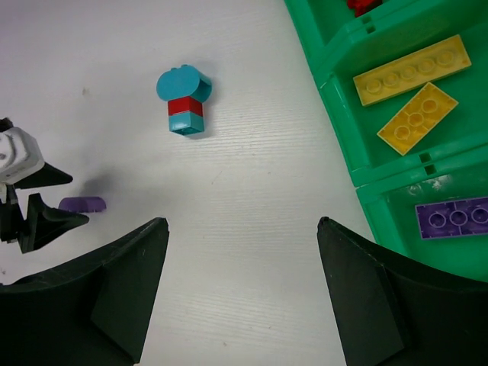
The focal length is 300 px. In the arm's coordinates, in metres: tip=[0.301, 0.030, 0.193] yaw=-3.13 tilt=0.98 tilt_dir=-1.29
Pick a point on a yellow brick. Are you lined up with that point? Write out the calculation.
Yellow brick: at (443, 59)
Where the gripper would land if lowered vertically: (310, 211)
Error right in the image ≈ 0.128 m
Error up in the image ≈ 0.141 m
Image right, in the arm's axes = (cos(yaw), sin(yaw)) = (cos(-3.13), sin(-3.13)) = (-1.000, -0.012)
Image up, in the arm's axes = (-sin(yaw), cos(yaw)) = (0.012, -1.000)
Move = error right · image right + error up · image up = 0.128 · (-1.000, -0.012) + 0.141 · (0.012, -1.000) = (-0.126, -0.143) m
Target = tip + move = (0.301, 0.030) + (-0.126, -0.143) = (0.175, -0.113) m
Length of the move = √((-0.126)² + (-0.143)²) = 0.191 m
Lined up (within 0.02 m)? 0.191 ≥ 0.02, so no
